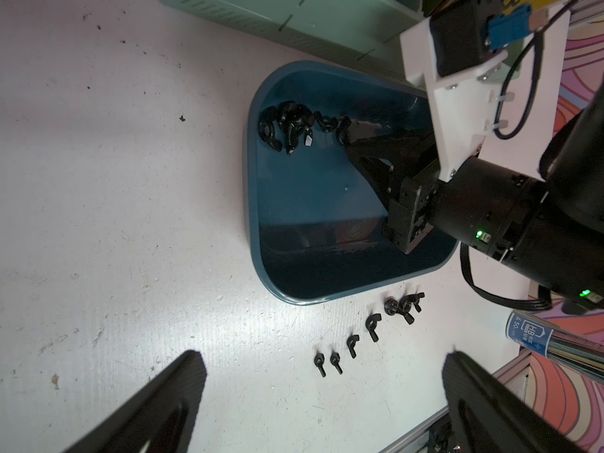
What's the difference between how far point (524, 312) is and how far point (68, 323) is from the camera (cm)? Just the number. 32.0
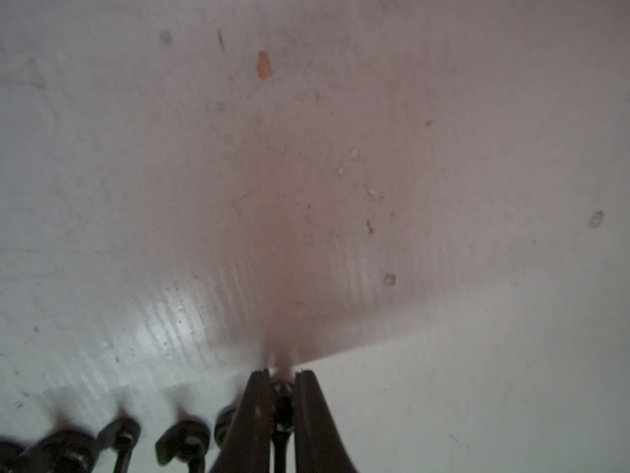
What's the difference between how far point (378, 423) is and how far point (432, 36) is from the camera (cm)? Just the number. 4.6
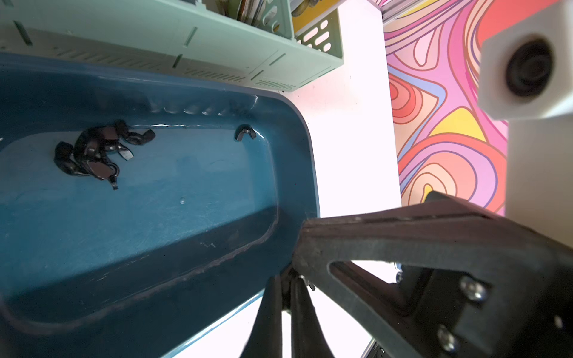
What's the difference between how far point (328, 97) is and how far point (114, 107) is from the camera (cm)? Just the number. 21.1
